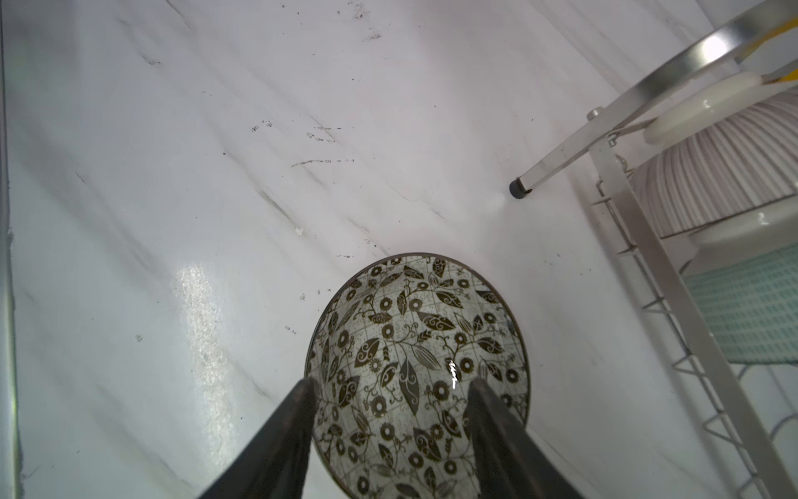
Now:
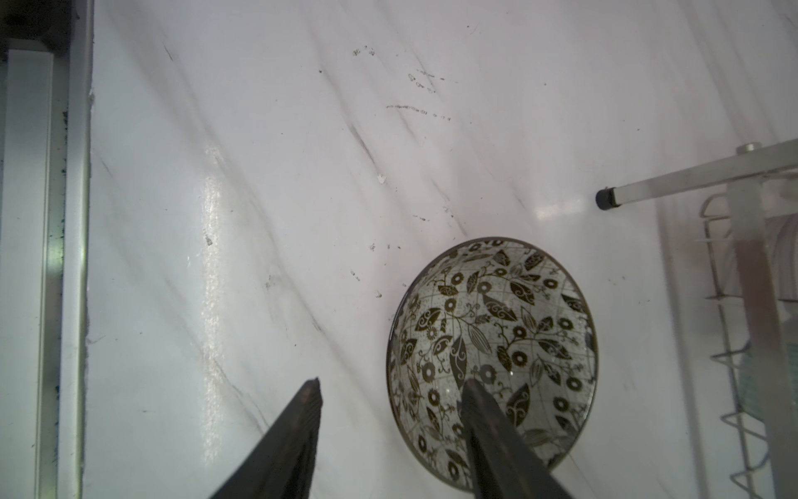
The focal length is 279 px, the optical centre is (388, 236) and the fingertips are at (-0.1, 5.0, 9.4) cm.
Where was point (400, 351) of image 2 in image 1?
[337, 393]
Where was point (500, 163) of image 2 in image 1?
[410, 185]
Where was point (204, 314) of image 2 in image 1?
[143, 412]
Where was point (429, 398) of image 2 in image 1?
[381, 433]
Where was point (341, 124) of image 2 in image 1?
[252, 193]
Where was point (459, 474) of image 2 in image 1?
out of view
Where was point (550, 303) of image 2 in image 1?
[472, 302]
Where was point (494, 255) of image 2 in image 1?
[404, 272]
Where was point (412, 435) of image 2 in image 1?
[349, 479]
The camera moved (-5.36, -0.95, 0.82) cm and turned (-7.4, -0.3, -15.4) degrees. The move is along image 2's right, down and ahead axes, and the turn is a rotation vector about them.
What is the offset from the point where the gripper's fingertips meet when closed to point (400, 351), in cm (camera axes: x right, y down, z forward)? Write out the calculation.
In image 1: (337, 393)
Lens distortion: small
Corrected for the turn = (337, 393) rotated by (7.4, 0.3, 15.4) degrees = (308, 331)
Shift in x = 308 - 400 = -92 px
Pixels from centre = 308 - 388 = -80 px
Depth = (focal length · move right - pixels from centre · move ahead) / shift = (279 · (-5.36) - (-80) · 0.82) / (-92) = (-1495.44 - (-65.6)) / (-92) = -1429.84 / (-92) = 15.5 cm
Right of the camera ≈ 0.6 cm
Down from the camera ≈ 6.0 cm
Offset = (right, down, depth) - fingertips = (0.6, 6.0, 15.5) - (-0.1, 5.0, 9.4) = (0.7, 1.0, 6.1) cm
Between the fingers? no
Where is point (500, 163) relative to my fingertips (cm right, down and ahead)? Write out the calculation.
In image 1: (410, 185)
Lens distortion: small
Corrected for the turn = (410, 185) rotated by (7.4, 0.3, 15.4) degrees = (430, 155)
Shift in x = 430 - 500 = -70 px
Pixels from centre = 430 - 388 = 42 px
Depth = (focal length · move right - pixels from centre · move ahead) / shift = (279 · (-5.36) - 42 · 0.82) / (-70) = (-1495.44 - 34.44) / (-70) = -1529.88 / (-70) = 21.9 cm
Right of the camera ≈ 8.8 cm
Down from the camera ≈ -5.4 cm
Offset = (right, down, depth) - fingertips = (8.8, -5.4, 21.9) - (-0.1, 5.0, 9.4) = (8.9, -10.4, 12.5) cm
Between the fingers? no
